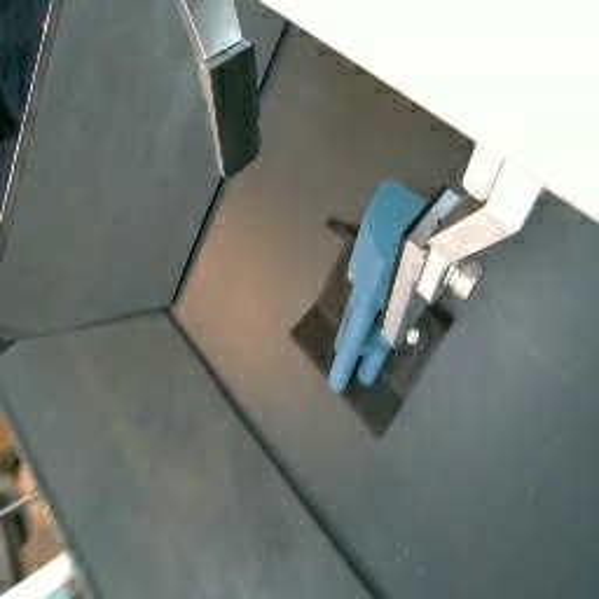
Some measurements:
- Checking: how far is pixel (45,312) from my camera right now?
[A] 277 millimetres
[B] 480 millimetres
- B
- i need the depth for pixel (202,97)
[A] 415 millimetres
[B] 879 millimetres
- A
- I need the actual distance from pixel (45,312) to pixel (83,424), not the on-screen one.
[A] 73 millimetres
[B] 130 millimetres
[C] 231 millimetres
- B
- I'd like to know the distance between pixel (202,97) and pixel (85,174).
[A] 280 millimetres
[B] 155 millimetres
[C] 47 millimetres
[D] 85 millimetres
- B
